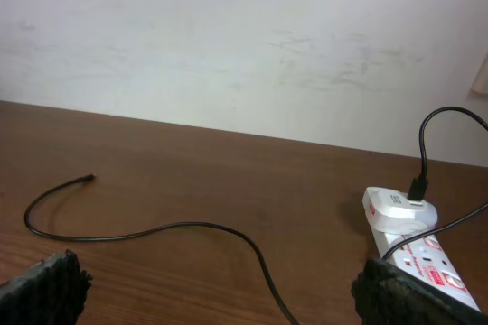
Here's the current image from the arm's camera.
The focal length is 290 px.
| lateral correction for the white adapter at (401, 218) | right |
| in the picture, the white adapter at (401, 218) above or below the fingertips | above |
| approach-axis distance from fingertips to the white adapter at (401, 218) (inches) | 7.9 |
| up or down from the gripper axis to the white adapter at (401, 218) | down |
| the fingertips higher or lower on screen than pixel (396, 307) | higher |
